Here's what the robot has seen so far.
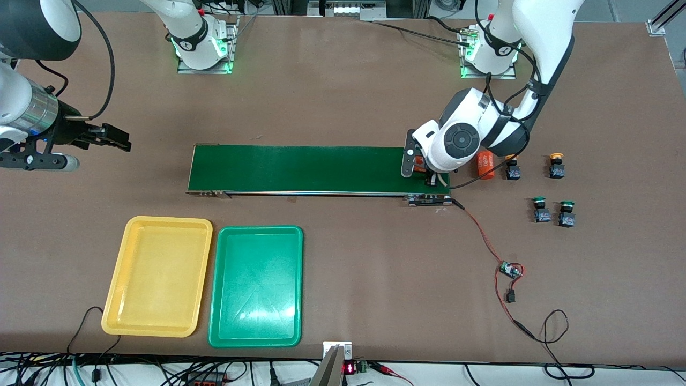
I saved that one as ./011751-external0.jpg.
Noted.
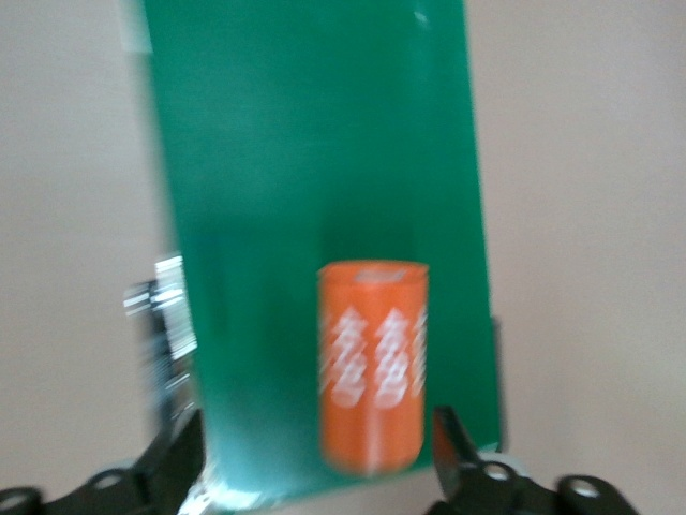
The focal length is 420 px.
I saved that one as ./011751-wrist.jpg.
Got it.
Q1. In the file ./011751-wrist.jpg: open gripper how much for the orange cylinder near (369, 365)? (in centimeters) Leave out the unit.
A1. 4.2

